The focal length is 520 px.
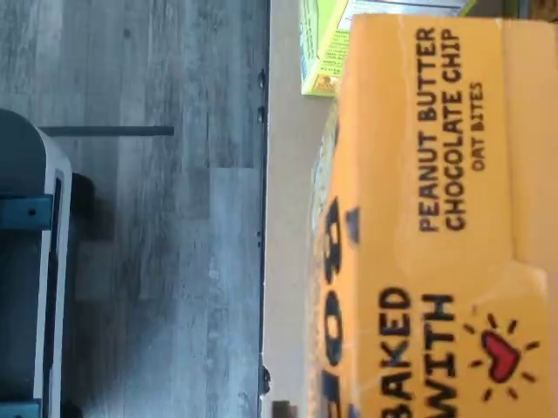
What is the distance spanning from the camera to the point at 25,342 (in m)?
0.625

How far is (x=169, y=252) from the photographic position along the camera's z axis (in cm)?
96.8

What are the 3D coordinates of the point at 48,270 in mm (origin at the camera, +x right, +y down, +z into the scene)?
(-296, 64, 658)

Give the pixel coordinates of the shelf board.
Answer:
(288,219)

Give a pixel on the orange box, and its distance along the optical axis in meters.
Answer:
(436, 219), 0.114 meters

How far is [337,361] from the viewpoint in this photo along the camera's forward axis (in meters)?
0.122

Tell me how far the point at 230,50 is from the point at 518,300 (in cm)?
99.4

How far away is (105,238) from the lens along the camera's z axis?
0.967m

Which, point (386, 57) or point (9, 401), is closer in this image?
point (386, 57)

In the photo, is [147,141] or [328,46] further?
[147,141]

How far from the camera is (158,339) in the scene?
0.943 m

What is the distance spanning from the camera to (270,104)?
0.896 ft

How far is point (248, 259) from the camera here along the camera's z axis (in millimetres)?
971

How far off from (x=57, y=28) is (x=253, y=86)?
39.5 centimetres

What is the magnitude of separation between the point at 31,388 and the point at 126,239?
1.263 ft

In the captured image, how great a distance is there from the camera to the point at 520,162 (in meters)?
0.116

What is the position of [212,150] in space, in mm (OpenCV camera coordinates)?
(-141, -130, 999)

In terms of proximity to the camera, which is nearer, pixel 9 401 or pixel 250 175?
pixel 9 401

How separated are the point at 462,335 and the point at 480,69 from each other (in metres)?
0.059
